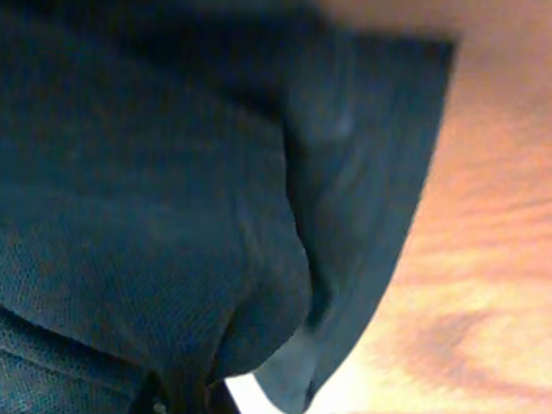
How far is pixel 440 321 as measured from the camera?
0.26 metres

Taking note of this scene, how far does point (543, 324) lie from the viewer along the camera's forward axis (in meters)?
0.26

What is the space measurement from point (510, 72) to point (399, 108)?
5.0 cm

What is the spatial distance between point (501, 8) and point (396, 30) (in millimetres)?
45

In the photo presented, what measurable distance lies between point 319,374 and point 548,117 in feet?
0.51

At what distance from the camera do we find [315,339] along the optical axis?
0.25 meters

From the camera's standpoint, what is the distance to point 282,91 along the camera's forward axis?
0.785 ft

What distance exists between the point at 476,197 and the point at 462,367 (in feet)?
0.27

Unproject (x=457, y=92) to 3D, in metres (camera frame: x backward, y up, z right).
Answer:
(-0.248, 0.051, 0.079)

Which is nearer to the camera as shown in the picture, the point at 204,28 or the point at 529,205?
the point at 204,28

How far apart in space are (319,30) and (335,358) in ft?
0.51

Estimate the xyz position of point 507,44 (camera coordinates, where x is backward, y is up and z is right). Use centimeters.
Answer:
(-24.7, 7.1, 10.0)

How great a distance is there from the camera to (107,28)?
0.22 m

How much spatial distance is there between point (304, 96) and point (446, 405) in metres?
0.17

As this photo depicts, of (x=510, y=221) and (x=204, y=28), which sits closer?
(x=204, y=28)

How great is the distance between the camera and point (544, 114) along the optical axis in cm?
25.2

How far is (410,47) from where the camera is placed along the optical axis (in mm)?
244

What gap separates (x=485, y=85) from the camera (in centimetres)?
24.8

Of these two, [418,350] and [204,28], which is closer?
[204,28]

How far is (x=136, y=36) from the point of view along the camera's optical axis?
0.739ft

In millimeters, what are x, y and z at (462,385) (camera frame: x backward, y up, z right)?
(-262, -87, 88)
